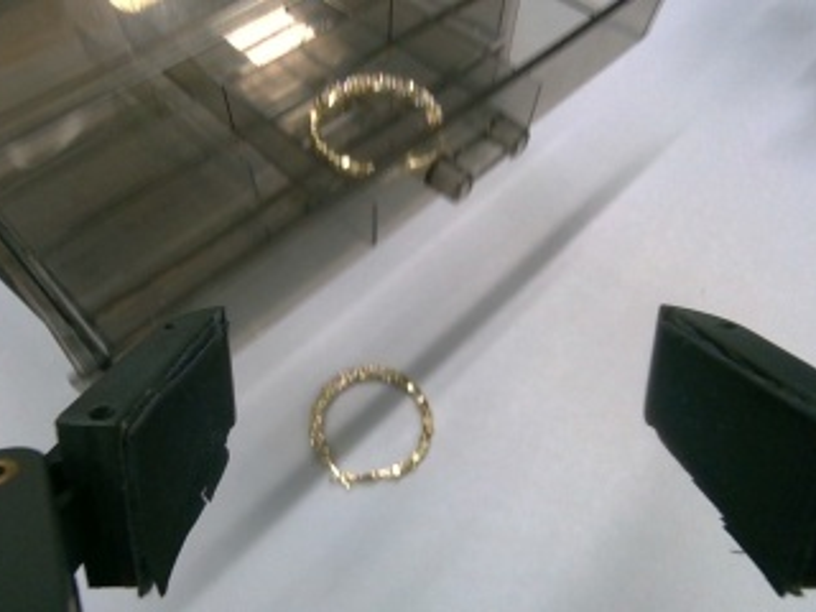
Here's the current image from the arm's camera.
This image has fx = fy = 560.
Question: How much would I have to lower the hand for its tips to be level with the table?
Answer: Approx. 9.3 cm

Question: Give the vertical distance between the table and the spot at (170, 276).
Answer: Approx. 3.2 cm

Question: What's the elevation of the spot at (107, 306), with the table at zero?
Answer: Approx. 3.9 cm

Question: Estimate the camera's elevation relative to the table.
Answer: Approx. 19.3 cm

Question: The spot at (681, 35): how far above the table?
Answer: Approx. 0.0 cm

